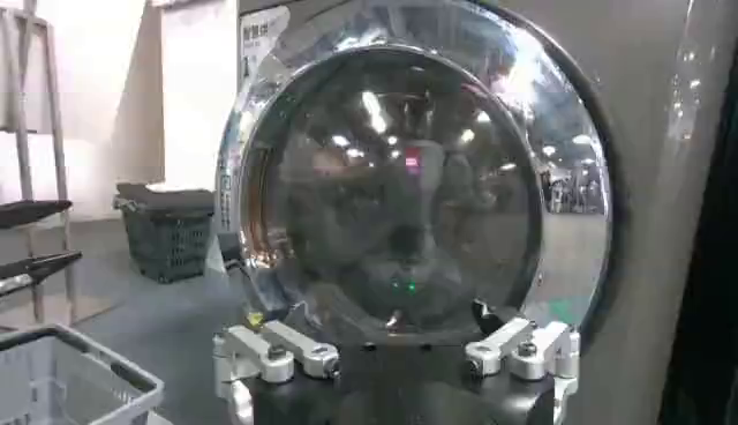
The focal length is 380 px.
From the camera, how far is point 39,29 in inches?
52.47

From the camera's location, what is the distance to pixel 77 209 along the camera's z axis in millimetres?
1690
